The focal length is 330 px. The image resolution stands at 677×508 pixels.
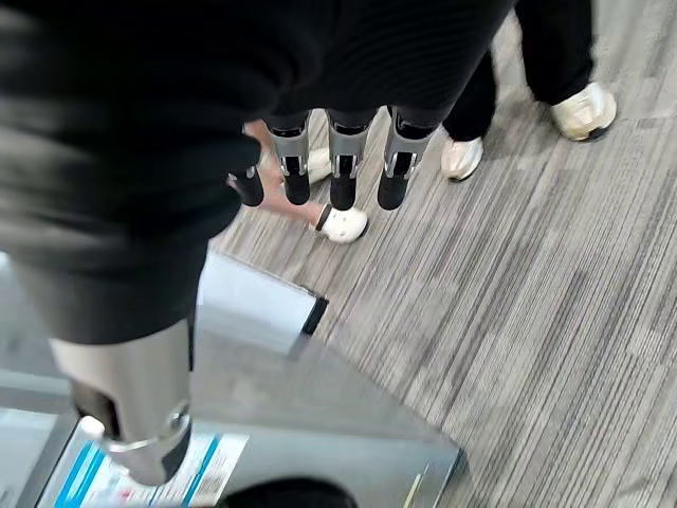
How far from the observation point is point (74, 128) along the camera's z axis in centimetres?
4.1

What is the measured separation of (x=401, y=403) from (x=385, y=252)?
0.448 m

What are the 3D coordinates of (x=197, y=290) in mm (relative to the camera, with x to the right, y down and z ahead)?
(-27, 4, 72)

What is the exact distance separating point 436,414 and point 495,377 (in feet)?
0.491

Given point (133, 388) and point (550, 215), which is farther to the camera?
point (550, 215)

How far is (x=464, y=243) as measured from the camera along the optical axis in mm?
850

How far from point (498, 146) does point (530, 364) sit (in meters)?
0.580

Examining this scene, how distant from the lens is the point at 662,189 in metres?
0.617

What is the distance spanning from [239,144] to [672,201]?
85.3 centimetres

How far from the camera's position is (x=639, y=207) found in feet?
2.070

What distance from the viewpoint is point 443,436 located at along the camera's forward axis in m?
0.670

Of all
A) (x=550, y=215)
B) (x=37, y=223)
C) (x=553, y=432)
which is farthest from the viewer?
(x=550, y=215)

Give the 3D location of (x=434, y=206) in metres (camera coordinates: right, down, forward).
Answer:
(0.325, -0.184, 0.969)

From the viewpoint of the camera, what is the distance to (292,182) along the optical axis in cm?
17.8

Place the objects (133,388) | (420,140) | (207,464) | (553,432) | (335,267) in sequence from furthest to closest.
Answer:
(335,267), (553,432), (207,464), (420,140), (133,388)

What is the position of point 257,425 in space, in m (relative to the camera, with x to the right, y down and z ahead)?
(-0.067, 0.162, 0.346)

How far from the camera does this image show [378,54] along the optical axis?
0.221 ft

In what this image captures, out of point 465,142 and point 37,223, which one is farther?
point 465,142

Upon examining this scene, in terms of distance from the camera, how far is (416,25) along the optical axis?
6.2 centimetres

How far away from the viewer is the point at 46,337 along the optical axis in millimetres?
282

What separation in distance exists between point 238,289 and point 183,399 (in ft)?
2.544

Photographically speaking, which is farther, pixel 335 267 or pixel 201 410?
pixel 335 267

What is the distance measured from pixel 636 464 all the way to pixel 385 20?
726 millimetres
